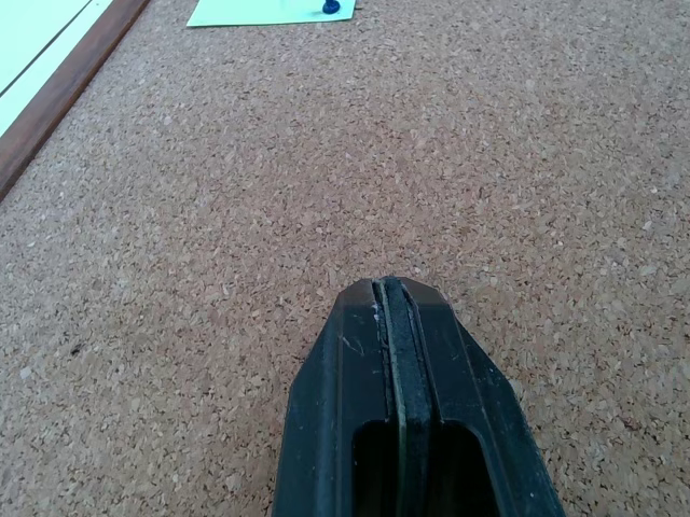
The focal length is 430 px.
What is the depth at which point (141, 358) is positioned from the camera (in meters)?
0.10

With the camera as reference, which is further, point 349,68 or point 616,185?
point 349,68

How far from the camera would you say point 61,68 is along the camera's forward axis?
0.17 metres

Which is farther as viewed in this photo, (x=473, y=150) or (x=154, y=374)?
(x=473, y=150)

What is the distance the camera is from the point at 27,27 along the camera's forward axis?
0.22 m

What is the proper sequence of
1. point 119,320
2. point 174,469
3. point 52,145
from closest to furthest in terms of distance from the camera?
point 174,469, point 119,320, point 52,145

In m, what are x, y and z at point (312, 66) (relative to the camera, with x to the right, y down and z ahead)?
(-0.012, -0.072, 0.155)

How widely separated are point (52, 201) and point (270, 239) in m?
0.08

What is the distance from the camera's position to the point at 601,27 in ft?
0.48

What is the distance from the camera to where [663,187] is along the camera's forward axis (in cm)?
11.1

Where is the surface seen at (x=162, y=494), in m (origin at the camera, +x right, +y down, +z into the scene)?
(-0.038, 0.049, 0.088)

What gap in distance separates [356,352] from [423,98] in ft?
0.33

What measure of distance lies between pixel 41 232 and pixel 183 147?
0.05m

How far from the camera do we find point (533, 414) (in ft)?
0.28

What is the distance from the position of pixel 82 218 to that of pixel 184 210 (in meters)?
0.03

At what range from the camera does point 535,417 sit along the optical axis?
0.283ft

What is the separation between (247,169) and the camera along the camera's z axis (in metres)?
0.13
